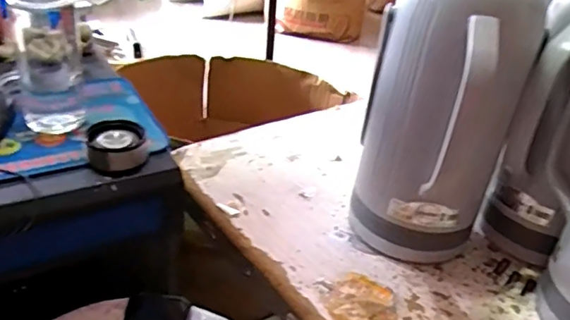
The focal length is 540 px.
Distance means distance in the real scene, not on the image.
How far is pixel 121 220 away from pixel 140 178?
0.201ft

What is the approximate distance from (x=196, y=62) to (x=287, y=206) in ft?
2.754

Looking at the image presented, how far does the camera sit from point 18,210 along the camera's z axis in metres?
0.566

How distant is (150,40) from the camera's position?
1.797m

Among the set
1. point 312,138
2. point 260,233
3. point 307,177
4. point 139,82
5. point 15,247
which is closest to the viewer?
point 15,247

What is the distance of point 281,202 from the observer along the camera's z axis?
2.411 ft

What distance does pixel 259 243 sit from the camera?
655mm

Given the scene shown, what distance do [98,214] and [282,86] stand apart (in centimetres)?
102.5

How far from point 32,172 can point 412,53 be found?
1.439ft

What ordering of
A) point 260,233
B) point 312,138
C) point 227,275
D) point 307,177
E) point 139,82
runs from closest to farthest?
point 260,233 → point 307,177 → point 312,138 → point 227,275 → point 139,82

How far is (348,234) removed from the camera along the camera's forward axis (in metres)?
0.691

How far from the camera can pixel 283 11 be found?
2.872 m

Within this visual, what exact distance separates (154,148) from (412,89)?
12.19 inches

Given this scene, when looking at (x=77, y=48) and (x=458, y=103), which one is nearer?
(x=458, y=103)

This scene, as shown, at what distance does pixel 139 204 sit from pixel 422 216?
335mm

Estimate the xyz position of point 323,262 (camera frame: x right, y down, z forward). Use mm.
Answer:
(46, 122, 641)

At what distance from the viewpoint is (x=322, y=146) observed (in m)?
0.858

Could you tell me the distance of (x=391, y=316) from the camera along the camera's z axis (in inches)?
22.78

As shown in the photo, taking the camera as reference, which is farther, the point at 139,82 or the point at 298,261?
the point at 139,82

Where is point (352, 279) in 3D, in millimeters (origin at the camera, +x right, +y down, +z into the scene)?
(78, 138, 622)

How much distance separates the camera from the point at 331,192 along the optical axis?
2.501ft

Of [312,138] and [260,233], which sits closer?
[260,233]

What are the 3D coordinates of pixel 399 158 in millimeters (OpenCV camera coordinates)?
(127, -2, 598)
